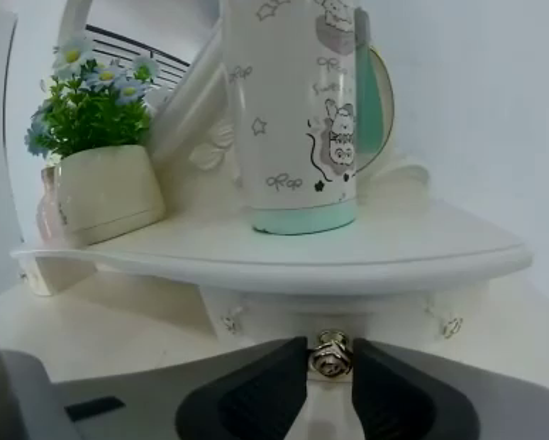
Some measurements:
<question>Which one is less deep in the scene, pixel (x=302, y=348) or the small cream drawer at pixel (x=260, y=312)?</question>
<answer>Pixel (x=302, y=348) sits closer.</answer>
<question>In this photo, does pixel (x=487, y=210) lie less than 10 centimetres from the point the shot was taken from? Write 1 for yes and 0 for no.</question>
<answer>0</answer>
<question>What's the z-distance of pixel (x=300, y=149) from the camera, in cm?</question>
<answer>Roughly 9 centimetres.</answer>
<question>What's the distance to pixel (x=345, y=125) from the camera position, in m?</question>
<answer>Somewhere near 0.10 metres.</answer>
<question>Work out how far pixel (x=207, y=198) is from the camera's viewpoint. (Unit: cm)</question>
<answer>It's about 25 centimetres away.</answer>
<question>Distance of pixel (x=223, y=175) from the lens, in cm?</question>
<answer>I'd estimate 23 centimetres.</answer>
